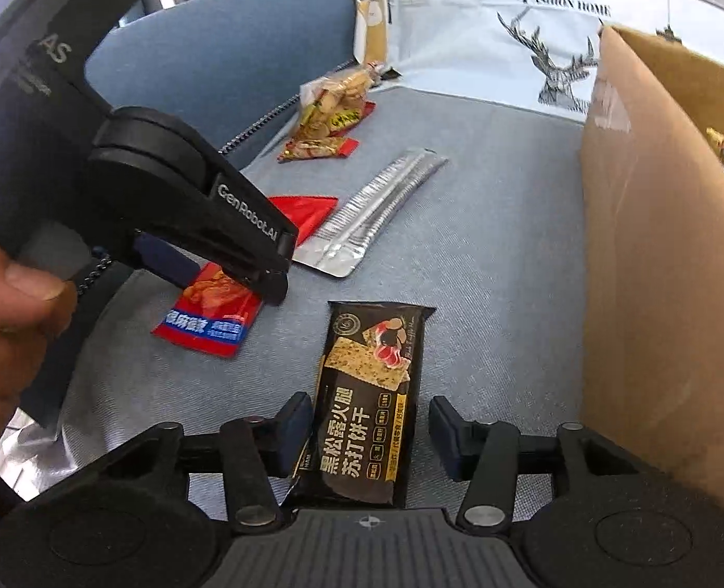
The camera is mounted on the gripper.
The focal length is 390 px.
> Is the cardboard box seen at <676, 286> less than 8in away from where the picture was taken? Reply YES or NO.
YES
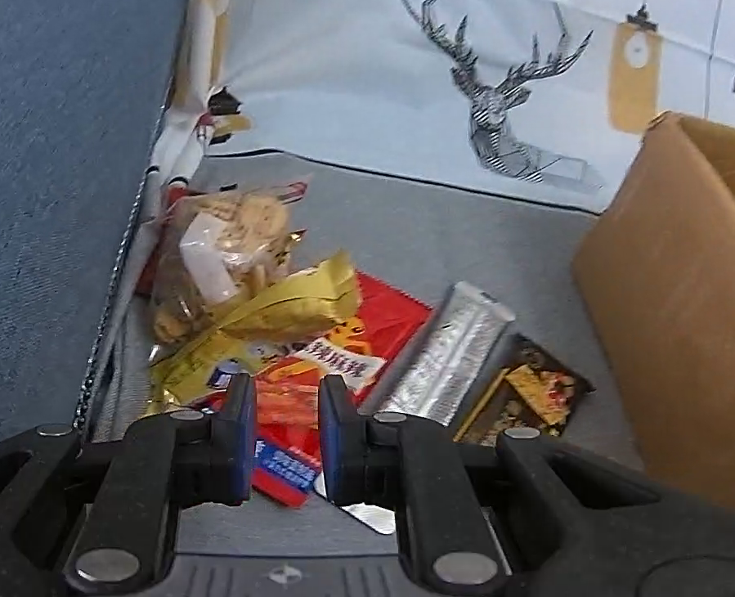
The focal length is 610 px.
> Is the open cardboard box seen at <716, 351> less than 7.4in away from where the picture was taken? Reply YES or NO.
NO
